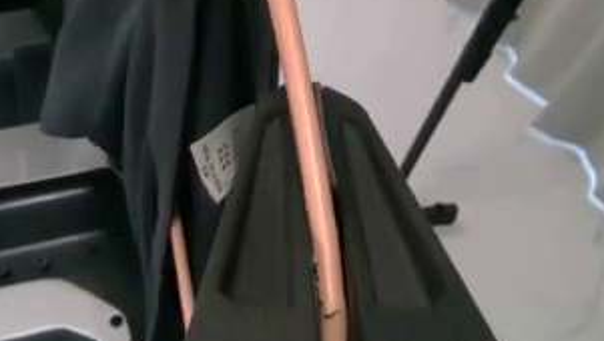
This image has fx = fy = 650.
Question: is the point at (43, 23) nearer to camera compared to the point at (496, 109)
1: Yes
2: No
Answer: 1

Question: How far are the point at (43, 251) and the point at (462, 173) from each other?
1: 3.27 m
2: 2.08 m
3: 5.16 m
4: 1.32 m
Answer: 4

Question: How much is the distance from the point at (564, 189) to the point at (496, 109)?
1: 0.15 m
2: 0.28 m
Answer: 2

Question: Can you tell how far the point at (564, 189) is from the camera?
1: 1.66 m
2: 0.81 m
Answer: 1

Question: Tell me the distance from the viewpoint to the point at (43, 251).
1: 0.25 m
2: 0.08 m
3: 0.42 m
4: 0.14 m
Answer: 3

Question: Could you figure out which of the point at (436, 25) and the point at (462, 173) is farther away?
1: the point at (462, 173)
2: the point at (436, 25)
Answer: 2

